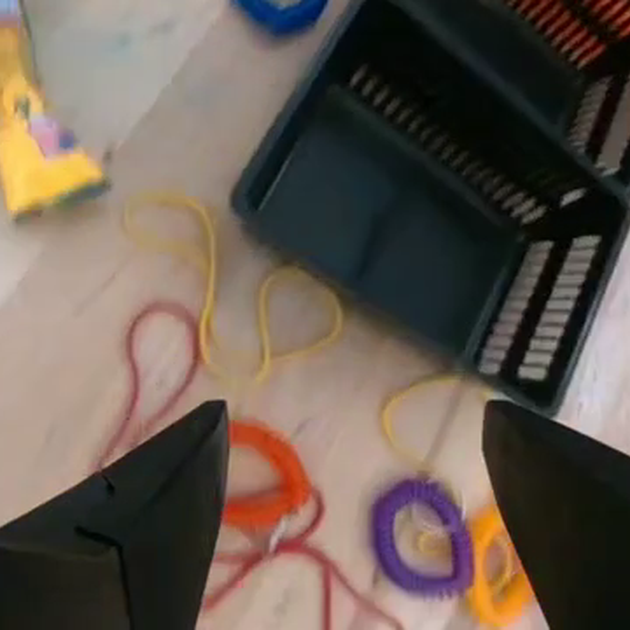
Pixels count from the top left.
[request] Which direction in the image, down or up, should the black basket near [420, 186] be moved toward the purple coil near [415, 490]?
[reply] down
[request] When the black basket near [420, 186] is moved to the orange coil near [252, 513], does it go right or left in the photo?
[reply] left
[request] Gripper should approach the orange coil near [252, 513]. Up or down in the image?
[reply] down
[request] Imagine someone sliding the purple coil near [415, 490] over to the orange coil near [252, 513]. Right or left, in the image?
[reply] left
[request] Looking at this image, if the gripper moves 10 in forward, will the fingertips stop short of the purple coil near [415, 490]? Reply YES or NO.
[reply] NO
